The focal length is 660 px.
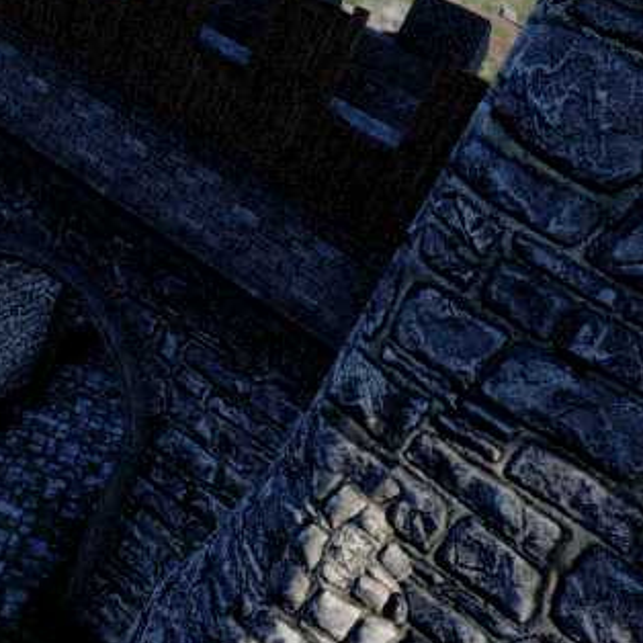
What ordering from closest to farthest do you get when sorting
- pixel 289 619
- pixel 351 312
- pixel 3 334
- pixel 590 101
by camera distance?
pixel 590 101, pixel 289 619, pixel 351 312, pixel 3 334

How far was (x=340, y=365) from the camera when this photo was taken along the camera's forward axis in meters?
5.47

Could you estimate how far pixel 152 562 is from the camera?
11.8 m

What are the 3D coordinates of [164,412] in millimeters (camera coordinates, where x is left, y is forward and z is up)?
(2518, 10595, -1393)

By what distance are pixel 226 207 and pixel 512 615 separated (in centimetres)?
543

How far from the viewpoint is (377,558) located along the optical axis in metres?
5.62

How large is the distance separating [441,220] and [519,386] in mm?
1273

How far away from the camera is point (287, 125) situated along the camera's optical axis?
7.42m

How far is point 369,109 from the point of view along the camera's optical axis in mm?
10854

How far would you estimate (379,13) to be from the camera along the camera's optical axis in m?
49.5

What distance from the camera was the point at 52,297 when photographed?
15655 mm

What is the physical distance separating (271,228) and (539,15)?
470cm

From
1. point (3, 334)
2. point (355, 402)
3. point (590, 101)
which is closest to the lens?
point (590, 101)

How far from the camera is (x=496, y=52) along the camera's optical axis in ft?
192

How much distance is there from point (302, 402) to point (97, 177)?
14.1ft

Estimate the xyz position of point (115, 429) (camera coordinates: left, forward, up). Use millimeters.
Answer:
(5429, 17414, -2722)

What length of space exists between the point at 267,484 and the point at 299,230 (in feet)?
10.6

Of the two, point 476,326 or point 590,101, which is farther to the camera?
point 476,326

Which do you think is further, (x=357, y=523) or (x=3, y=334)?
(x=3, y=334)

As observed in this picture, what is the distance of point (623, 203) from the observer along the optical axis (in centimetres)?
410

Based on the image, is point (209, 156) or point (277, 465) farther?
point (209, 156)

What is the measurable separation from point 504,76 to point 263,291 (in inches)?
194

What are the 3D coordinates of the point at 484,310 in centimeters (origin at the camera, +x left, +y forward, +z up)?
(-112, 466, 11)
